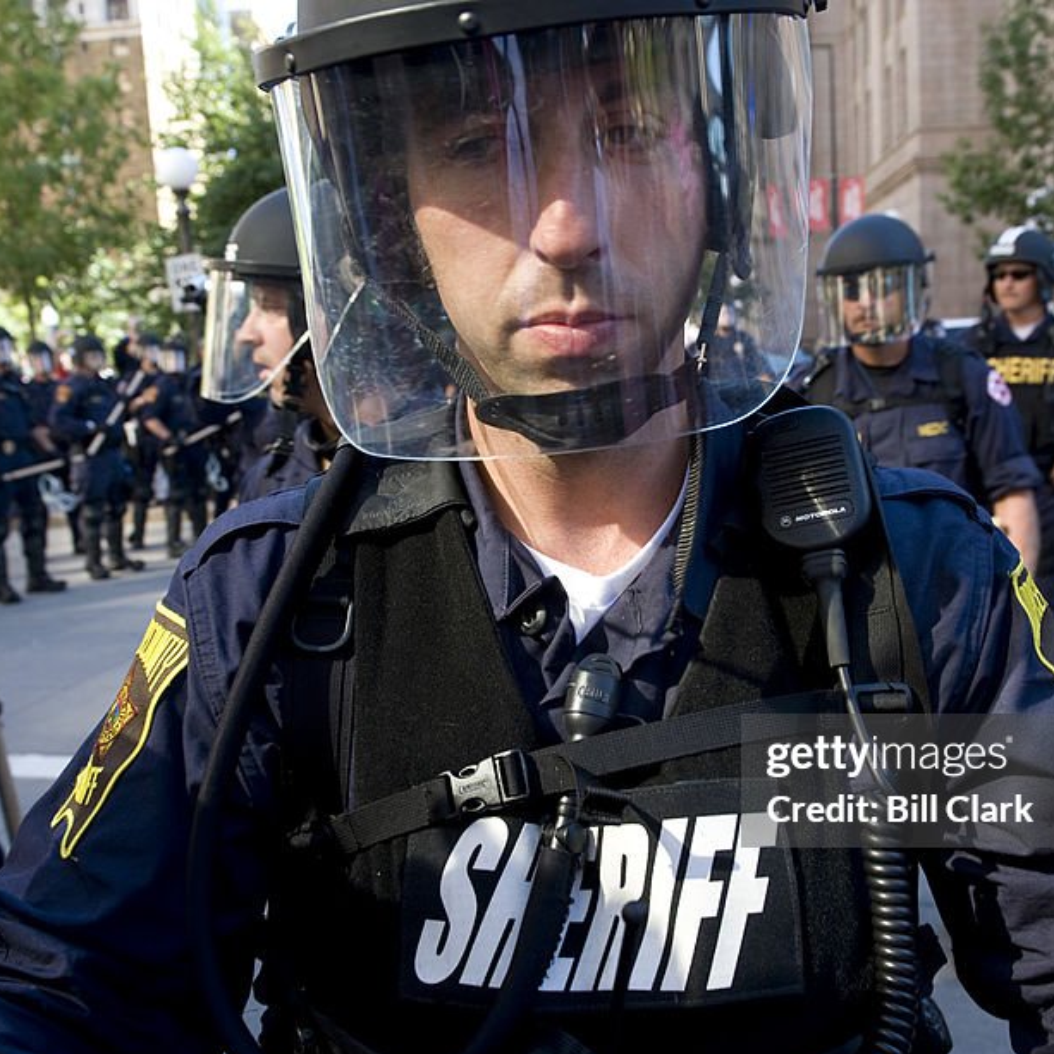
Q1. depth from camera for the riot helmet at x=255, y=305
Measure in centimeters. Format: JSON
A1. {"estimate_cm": 310.9}

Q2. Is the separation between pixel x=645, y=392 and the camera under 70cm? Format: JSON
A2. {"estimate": false}

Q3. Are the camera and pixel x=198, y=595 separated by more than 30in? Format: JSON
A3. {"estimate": true}

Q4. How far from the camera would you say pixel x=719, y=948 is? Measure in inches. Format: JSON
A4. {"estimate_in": 64.9}

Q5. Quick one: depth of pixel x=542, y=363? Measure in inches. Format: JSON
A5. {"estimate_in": 66.7}

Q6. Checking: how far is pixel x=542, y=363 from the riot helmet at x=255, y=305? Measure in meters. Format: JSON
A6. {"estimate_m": 1.517}

